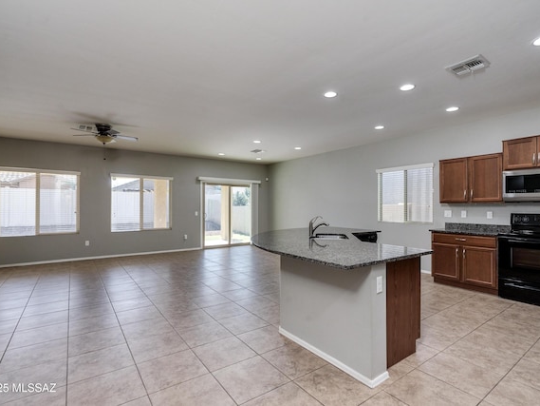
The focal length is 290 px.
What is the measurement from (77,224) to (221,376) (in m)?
6.35

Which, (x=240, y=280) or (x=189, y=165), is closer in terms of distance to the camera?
(x=240, y=280)

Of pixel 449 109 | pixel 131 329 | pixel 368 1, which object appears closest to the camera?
pixel 368 1

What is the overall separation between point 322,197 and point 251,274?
129 inches

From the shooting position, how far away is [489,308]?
358cm

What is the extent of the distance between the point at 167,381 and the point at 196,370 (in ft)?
0.77

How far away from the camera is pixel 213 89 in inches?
139

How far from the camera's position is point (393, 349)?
7.72ft

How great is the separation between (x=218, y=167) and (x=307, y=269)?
6839 millimetres

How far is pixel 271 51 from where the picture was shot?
264 cm

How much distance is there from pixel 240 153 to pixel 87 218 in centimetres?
404

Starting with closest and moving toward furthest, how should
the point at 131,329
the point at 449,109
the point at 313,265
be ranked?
the point at 313,265, the point at 131,329, the point at 449,109

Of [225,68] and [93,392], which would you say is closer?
[93,392]

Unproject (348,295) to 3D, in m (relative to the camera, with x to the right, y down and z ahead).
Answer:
(0.62, 0.72, 2.24)

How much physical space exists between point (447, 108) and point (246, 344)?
4095 millimetres

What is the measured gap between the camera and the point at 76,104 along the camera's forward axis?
408 centimetres

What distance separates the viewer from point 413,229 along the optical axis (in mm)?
5581

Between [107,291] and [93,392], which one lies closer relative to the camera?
[93,392]

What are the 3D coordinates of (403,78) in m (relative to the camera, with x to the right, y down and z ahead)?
(1.47, -1.36, 3.13)

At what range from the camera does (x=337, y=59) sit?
108 inches

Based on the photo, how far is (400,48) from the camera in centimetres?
255

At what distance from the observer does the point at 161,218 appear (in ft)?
26.8

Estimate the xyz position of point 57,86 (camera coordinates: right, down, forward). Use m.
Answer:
(-2.49, -1.37, 3.47)
